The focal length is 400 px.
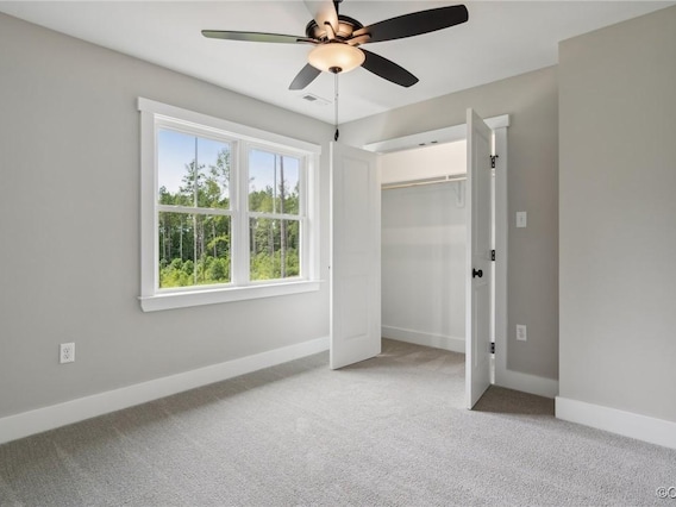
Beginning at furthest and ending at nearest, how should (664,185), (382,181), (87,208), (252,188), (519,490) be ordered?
(382,181) → (252,188) → (87,208) → (664,185) → (519,490)

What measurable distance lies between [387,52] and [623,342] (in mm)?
2486

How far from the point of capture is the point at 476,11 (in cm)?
231

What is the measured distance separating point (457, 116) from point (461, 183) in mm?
863

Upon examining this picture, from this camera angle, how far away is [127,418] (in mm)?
2721

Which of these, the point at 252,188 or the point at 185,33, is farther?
the point at 252,188

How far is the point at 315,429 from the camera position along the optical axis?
2523mm

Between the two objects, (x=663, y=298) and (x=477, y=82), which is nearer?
(x=663, y=298)

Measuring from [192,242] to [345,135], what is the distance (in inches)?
85.6

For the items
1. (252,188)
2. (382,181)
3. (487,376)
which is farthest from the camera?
(382,181)

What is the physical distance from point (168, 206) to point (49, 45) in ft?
4.05

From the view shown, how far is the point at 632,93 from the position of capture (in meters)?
2.40

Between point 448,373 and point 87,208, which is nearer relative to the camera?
point 87,208

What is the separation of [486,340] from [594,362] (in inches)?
31.6

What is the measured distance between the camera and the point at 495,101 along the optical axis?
11.0ft

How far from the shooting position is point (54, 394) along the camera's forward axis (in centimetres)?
261

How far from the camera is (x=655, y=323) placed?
2.32 metres

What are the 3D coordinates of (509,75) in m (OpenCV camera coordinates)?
(1.41, -1.46, 3.22)

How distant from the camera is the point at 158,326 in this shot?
310 centimetres

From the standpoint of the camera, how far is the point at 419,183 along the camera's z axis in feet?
13.6

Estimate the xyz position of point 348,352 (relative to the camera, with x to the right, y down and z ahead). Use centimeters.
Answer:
(10, 96, 383)

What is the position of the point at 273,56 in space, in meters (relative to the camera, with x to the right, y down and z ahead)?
(-0.47, -1.43, 2.91)

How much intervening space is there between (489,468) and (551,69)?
286 centimetres
